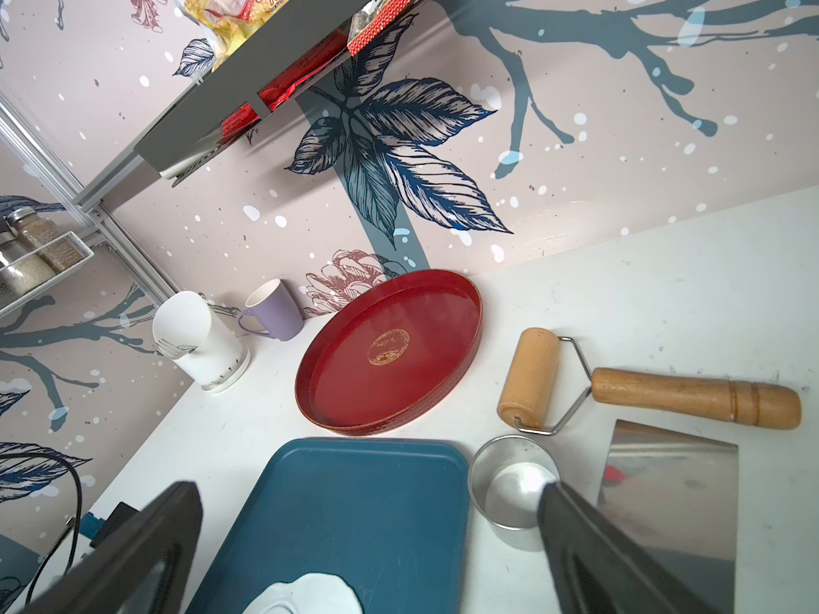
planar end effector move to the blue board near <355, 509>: left: 0.016 meters, down: 0.242 meters
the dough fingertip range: 0.279 meters
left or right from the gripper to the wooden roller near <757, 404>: right
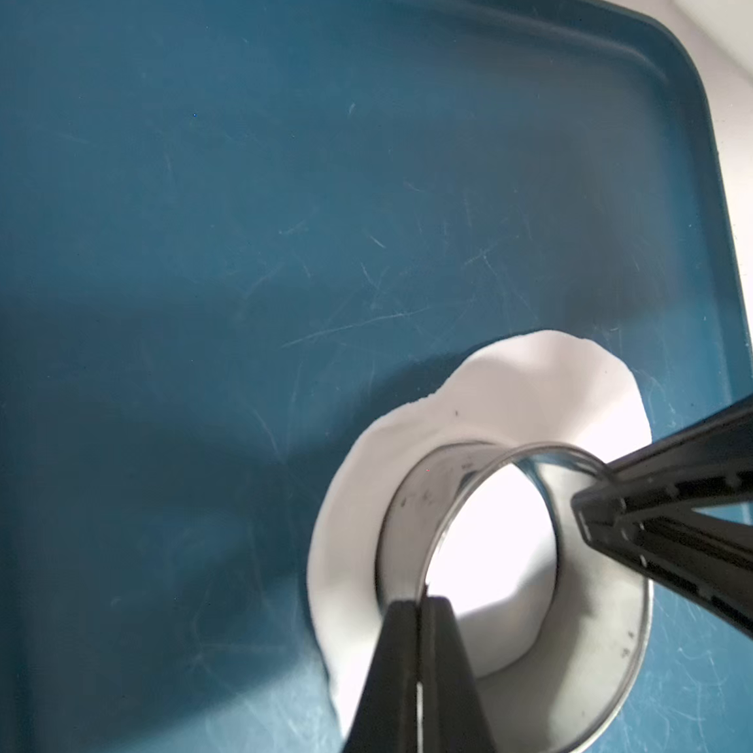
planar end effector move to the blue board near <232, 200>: left: 0.050 meters, up: 0.073 meters
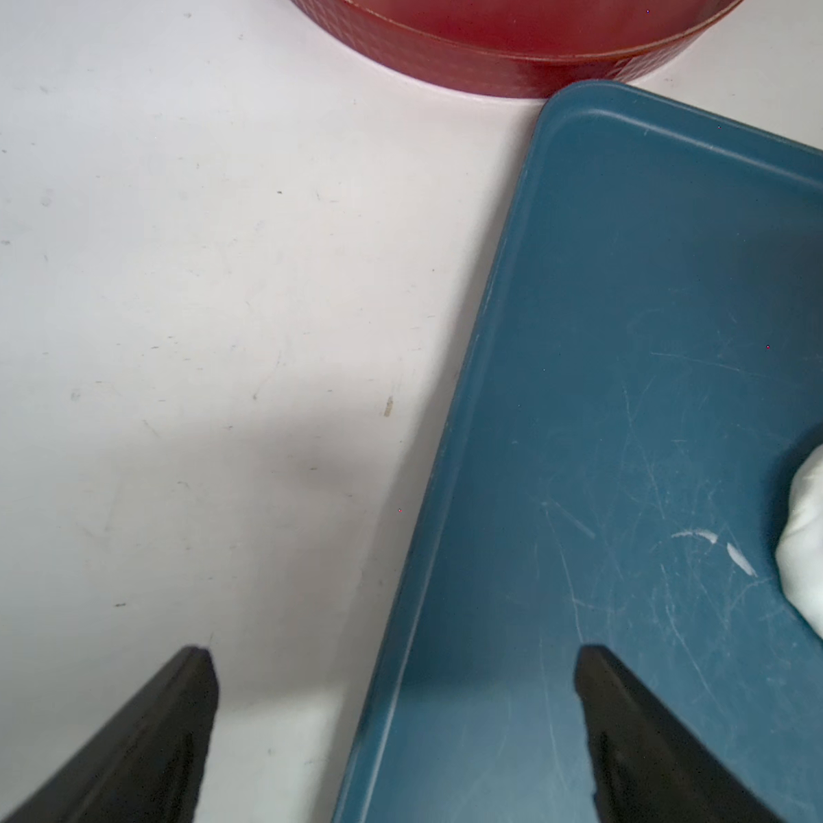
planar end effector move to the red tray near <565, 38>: right: 0.083 meters, up: 0.135 meters
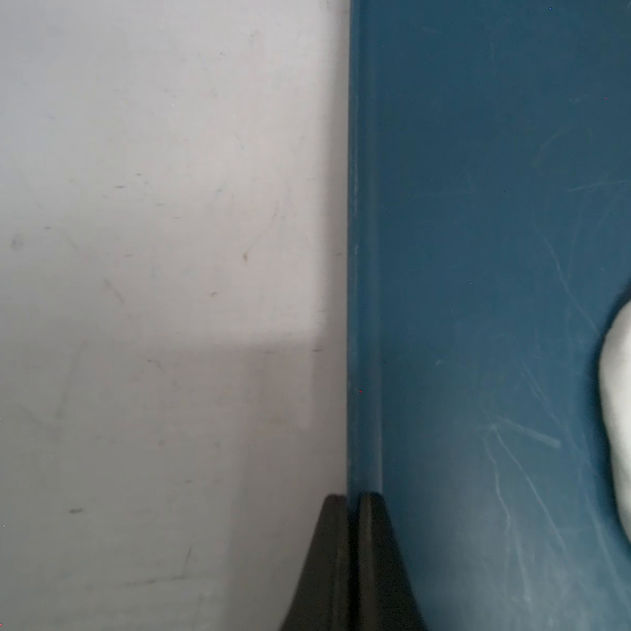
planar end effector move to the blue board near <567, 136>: right: 0.066 meters, up: 0.083 meters
